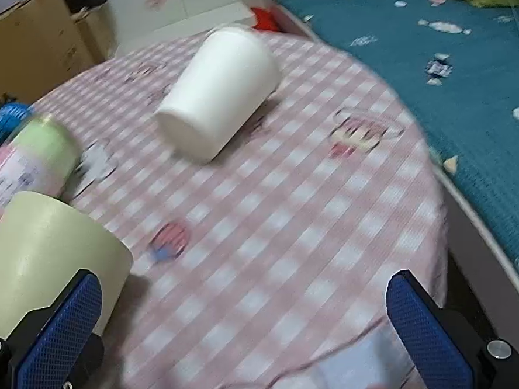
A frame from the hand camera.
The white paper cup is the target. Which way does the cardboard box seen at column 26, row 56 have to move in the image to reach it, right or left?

right

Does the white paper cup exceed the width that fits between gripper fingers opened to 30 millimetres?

yes

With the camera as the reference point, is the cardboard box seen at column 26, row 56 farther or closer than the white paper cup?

farther

